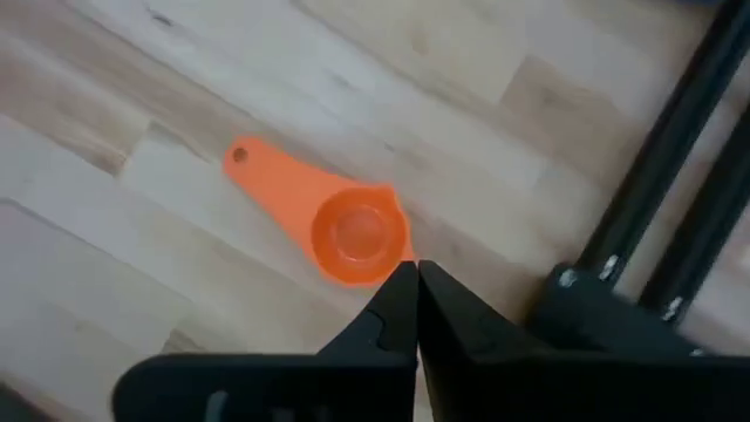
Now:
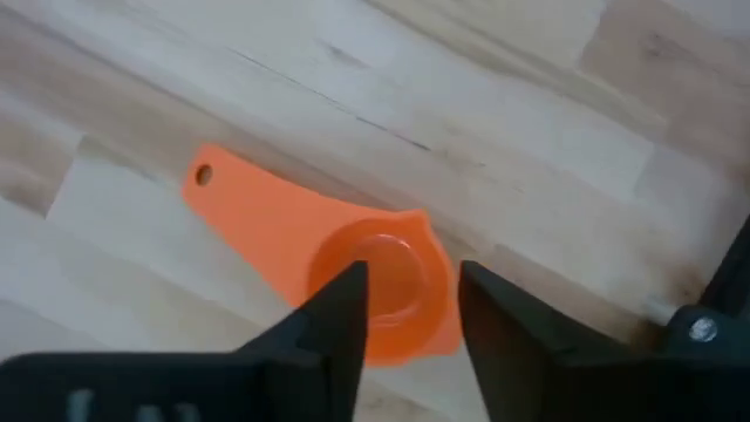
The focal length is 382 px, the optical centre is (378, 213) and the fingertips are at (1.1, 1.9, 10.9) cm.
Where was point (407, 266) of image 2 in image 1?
[378, 225]
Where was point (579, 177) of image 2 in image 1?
[497, 177]
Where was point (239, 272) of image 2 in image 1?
[260, 228]
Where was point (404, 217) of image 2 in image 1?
[379, 188]
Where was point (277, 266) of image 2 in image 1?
[291, 219]
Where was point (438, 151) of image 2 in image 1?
[401, 152]
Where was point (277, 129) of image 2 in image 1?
[292, 127]
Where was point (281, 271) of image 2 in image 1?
[295, 223]
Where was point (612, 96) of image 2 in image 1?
[521, 126]
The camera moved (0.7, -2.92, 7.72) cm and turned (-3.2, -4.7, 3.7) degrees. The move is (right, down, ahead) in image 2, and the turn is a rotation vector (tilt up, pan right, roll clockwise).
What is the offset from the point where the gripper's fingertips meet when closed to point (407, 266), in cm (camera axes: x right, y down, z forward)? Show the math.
In image 1: (378, 225)
Lens distortion: small
Without the rotation = (378, 225) rotated by (3.2, 4.7, -3.7) degrees = (409, 203)
Disparity in y = 203 - 266 = -63 px
Pixels from centre = 203 - 213 = -10 px
Depth = (focal length · move down - pixels from centre · move ahead) / disparity = (382 · (-2.92) - (-10) · 7.72) / (-63) = (-1115.44 - (-77.2)) / (-63) = -1038.24 / (-63) = 16.5 cm
Right of the camera = (x - centre x) · depth / focal length = (407 - 378) · 16.5 / 382 = 1.3 cm
Down from the camera = (y - centre y) · depth / focal length = (266 - 213) · 16.5 / 382 = 2.3 cm
From the fingertips = (right, down, depth) - fingertips = (1.3, 2.3, 16.5) - (1.1, 1.9, 10.9) = (0.2, 0.4, 5.6) cm
Between the fingers? no
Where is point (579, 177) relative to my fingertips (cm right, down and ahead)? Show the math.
In image 1: (497, 177)
Lens distortion: small
Without the rotation = (497, 177) rotated by (3.2, 4.7, -3.7) degrees = (530, 145)
Disparity in x = 530 - 579 = -49 px
Pixels from centre = 530 - 378 = 152 px
Depth = (focal length · move right - pixels from centre · move ahead) / disparity = (382 · 0.7 - 152 · 7.72) / (-49) = (267.4 - 1173.44) / (-49) = -906.04 / (-49) = 18.5 cm
Right of the camera = (x - centre x) · depth / focal length = (579 - 378) · 18.5 / 382 = 9.7 cm
Down from the camera = (y - centre y) · depth / focal length = (177 - 213) · 18.5 / 382 = -1.7 cm
From the fingertips = (right, down, depth) - fingertips = (9.7, -1.7, 18.5) - (1.1, 1.9, 10.9) = (8.6, -3.6, 7.6) cm
Between the fingers? no
